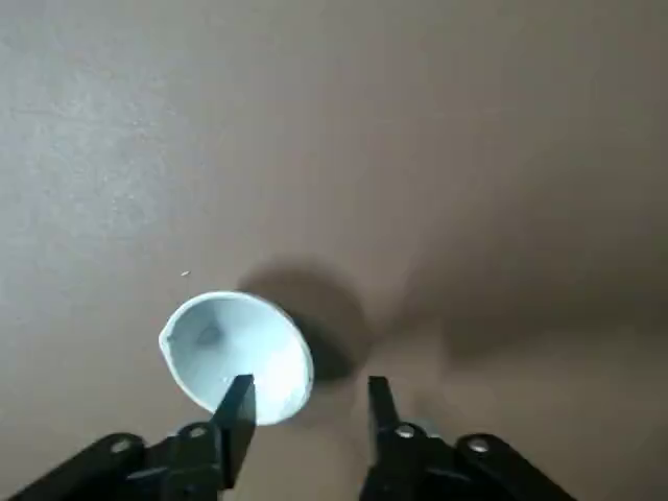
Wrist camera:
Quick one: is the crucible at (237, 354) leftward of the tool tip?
yes
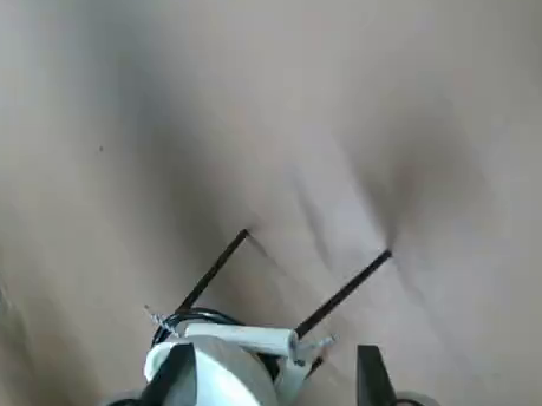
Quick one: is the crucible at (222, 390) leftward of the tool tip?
yes
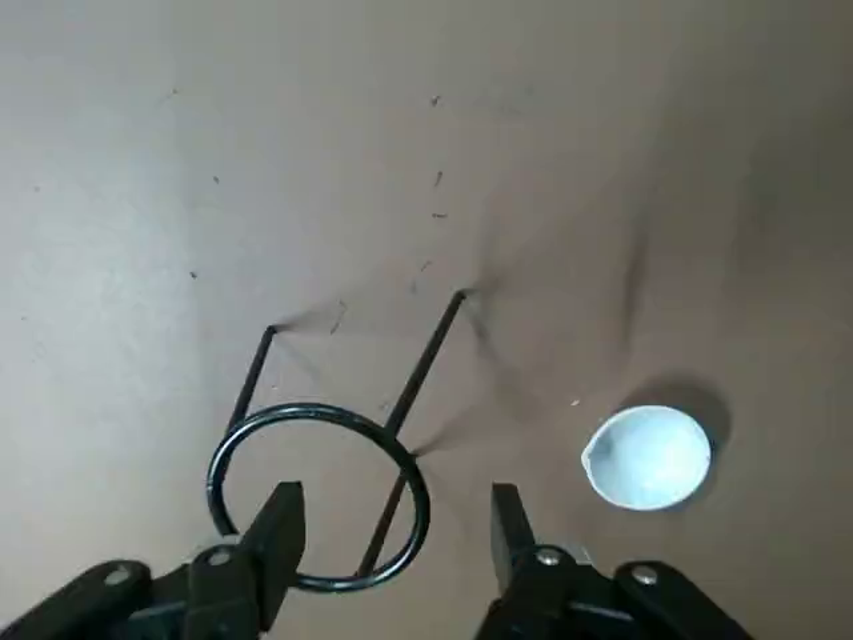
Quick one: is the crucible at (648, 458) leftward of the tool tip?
no
